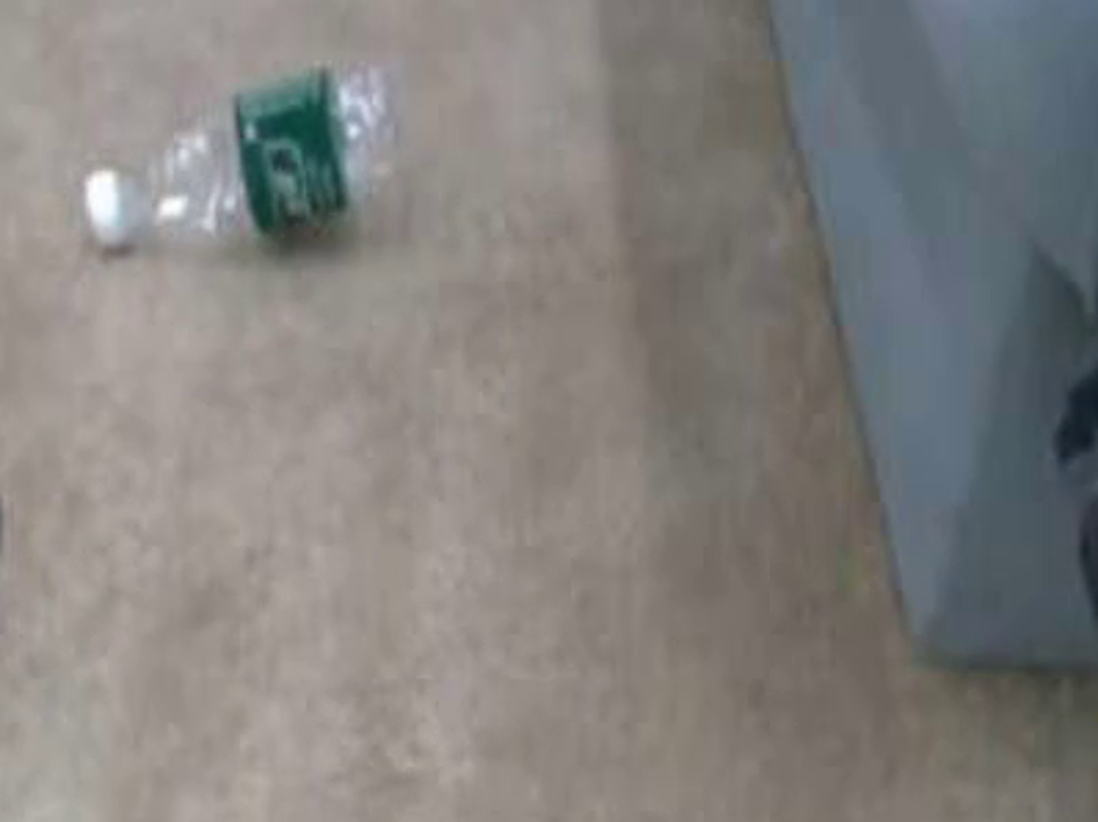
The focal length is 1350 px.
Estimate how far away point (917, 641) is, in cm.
60.1
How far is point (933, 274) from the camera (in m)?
0.562
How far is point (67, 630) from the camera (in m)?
0.614
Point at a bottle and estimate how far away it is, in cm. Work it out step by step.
Pixel: (296, 147)
Endpoints: (86, 216), (392, 124)
Size in the image = √((392 − 86)² + (216 − 124)²) = 320 px
Real size ≈ 17.8 cm
Distance from the camera = focal length × real size ÷ size in the image = 1350 × 17.8 ÷ 320 = 75.1 cm
